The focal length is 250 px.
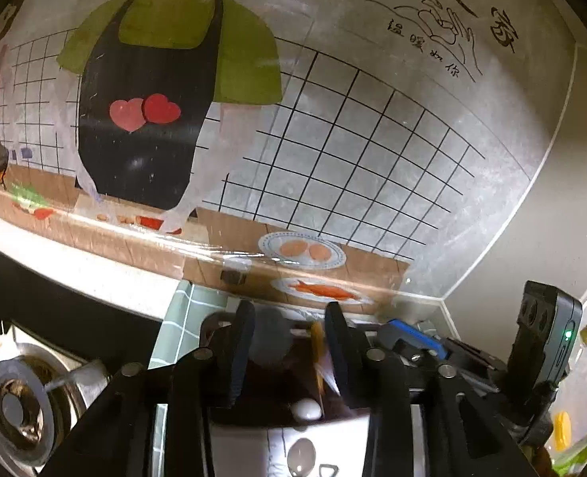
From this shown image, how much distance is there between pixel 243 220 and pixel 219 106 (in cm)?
13.0

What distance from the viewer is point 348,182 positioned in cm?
25.5

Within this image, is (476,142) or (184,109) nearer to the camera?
(184,109)

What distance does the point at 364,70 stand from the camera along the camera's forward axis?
0.180 meters

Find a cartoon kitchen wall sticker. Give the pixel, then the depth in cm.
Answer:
[167,105], 18.7 cm

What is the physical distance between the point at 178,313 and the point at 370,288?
27.4 centimetres

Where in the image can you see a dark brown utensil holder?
(283, 376)

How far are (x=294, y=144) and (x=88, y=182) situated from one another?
0.257m

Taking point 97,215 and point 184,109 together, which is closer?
point 184,109

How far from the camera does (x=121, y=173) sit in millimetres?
224

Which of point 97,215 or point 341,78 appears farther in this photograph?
point 97,215

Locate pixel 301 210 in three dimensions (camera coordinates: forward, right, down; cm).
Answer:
(27.4, 0.9, -3.1)

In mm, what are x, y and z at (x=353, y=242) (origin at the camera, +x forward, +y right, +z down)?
(307, 76, 4)

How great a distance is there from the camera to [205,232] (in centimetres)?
28.4

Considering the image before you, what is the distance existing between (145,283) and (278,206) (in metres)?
0.206

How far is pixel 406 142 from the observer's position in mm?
226

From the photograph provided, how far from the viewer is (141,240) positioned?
27.5cm

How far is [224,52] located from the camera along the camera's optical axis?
162mm

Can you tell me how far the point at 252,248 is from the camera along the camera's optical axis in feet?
0.993
